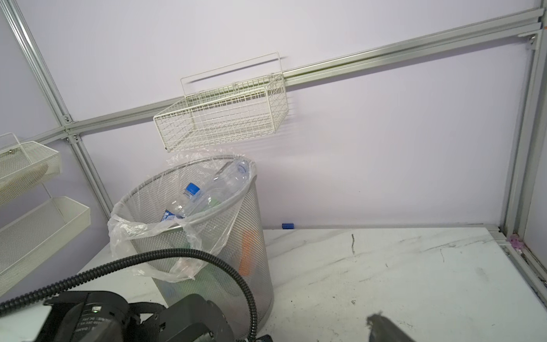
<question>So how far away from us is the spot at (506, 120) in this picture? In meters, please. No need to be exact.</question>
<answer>Roughly 0.59 m from the viewpoint.</answer>
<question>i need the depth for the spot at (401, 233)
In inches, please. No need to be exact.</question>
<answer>It's 27 in away.</answer>
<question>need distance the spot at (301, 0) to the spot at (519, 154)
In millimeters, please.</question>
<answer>Roughly 528 mm in a straight line.</answer>
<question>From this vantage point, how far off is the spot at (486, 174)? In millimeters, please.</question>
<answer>Around 640 mm.</answer>
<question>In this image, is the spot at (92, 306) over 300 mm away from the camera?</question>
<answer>No.</answer>
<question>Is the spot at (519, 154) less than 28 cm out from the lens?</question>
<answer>No.</answer>
